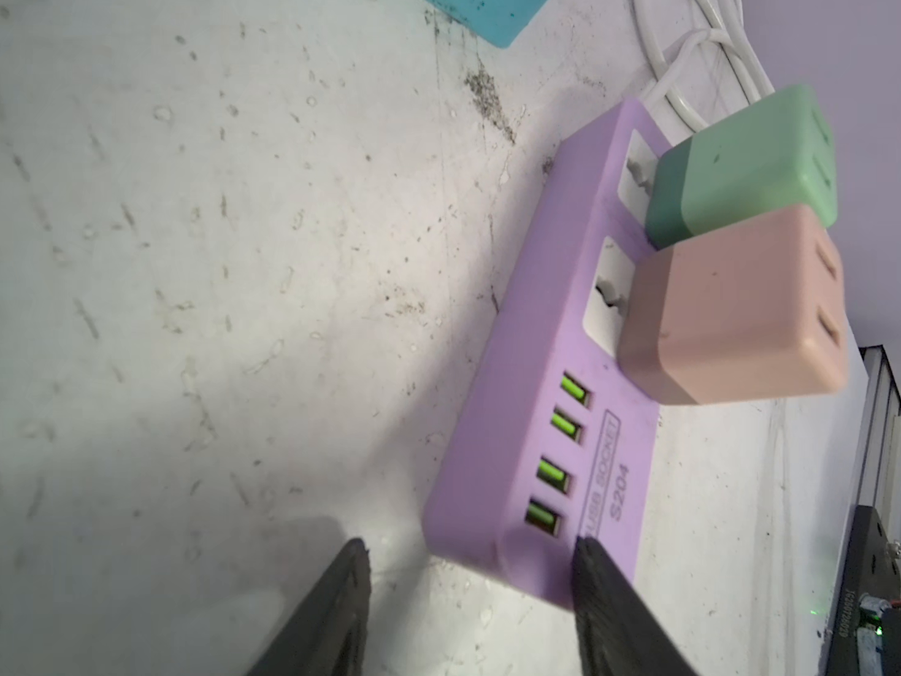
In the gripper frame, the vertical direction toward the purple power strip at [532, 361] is up.
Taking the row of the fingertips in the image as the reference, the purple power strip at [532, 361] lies above it.
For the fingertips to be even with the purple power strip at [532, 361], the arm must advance 0.03 metres.
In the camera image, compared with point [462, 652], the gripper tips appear higher.
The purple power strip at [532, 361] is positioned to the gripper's right.
